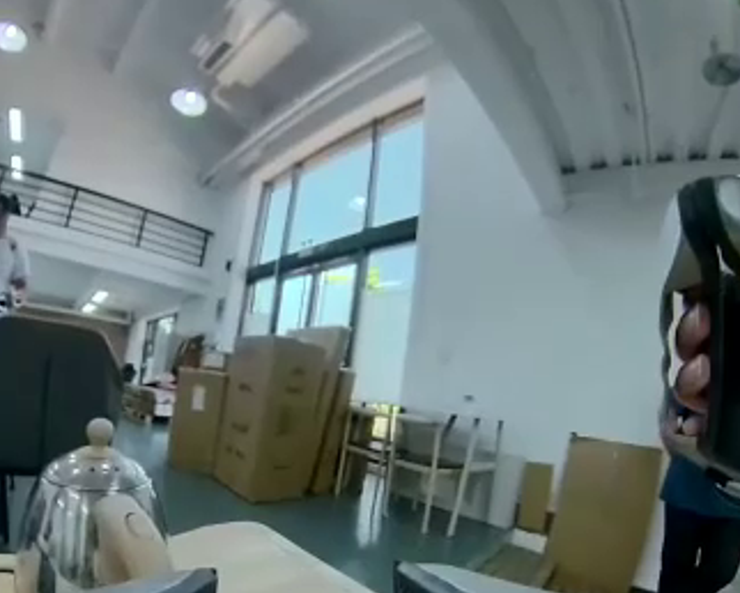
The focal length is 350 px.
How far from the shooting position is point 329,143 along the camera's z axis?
546.4 centimetres

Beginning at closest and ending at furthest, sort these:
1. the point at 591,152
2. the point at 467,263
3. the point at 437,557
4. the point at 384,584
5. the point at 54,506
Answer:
the point at 54,506, the point at 384,584, the point at 437,557, the point at 591,152, the point at 467,263

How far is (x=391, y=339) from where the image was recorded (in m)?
3.853

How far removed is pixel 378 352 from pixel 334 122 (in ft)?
11.185

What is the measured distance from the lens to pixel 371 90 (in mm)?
4676

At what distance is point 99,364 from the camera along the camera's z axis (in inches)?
28.39

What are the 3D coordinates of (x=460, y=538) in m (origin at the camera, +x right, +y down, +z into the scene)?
(0.647, 1.492, 1.867)

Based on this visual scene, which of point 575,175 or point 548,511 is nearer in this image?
point 548,511

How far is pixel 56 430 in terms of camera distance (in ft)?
2.037

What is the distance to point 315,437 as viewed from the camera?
2352mm

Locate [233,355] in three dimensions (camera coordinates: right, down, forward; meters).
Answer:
(-0.999, 0.403, 2.399)

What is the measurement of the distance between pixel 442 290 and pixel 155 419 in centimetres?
401.0

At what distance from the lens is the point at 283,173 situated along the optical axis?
6125mm

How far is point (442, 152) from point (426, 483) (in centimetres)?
319.3

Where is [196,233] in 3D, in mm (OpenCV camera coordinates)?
(-3207, -1333, 6223)

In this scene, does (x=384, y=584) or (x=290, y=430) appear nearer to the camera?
(x=384, y=584)

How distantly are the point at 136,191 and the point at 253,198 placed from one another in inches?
82.82

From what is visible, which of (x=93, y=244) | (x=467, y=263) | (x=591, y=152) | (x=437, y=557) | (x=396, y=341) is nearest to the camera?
(x=437, y=557)

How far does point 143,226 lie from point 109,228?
0.609 meters

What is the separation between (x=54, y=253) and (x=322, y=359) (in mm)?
5184

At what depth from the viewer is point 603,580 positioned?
5.426 ft

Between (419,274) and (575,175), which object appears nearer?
(575,175)

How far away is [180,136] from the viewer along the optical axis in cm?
606.7
